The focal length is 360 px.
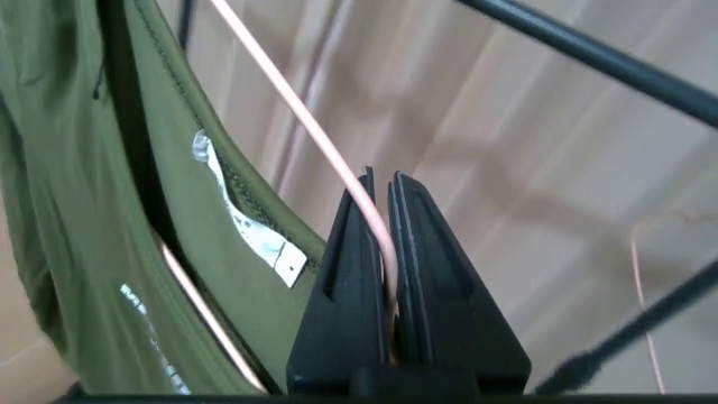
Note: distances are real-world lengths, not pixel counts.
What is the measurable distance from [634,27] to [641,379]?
2.071ft

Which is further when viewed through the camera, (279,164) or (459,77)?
(279,164)

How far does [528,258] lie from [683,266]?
8.83 inches

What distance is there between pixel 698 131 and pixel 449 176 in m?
0.342

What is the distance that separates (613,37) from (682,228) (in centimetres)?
31.0

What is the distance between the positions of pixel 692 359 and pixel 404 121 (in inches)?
25.61

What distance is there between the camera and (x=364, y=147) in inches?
27.29

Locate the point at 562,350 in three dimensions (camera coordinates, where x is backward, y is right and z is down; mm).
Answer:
(-728, 413, 294)

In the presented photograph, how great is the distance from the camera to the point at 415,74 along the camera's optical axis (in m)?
0.591

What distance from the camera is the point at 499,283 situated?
2.364 feet

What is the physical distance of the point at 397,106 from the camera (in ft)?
2.063

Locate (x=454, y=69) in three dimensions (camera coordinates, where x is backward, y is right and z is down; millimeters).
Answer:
(-567, 152, -212)

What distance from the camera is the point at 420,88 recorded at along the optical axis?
0.600m

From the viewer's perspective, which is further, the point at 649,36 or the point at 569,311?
the point at 569,311

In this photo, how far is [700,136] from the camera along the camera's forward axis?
48.1cm

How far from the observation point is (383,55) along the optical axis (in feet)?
1.960

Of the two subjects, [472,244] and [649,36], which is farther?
[472,244]

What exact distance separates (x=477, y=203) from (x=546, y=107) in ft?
0.648

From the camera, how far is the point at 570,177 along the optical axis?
573 mm

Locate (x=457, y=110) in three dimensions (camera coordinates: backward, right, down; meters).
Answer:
(-0.598, 0.164, -0.155)

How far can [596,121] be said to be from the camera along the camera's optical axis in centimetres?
52.3
